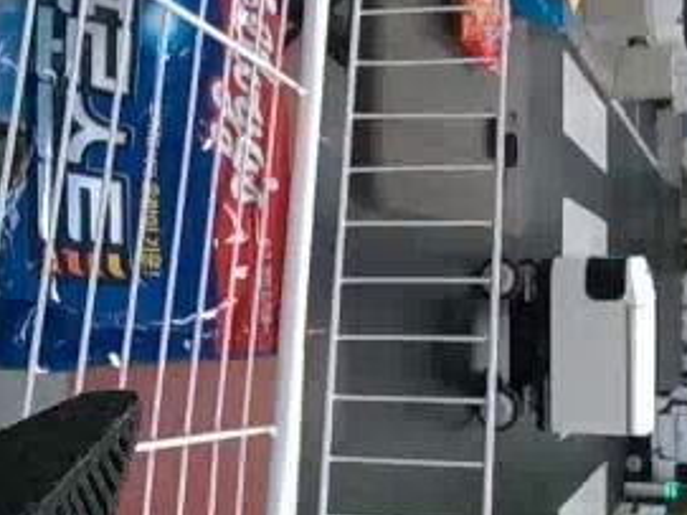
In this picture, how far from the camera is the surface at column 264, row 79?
19.0 in
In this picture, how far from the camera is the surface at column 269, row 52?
18.9 in
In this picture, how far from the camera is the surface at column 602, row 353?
154.4 in
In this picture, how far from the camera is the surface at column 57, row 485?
5.8 in
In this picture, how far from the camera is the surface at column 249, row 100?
18.5 in
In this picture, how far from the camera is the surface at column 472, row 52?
52.5 in
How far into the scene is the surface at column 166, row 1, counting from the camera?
16.0 in
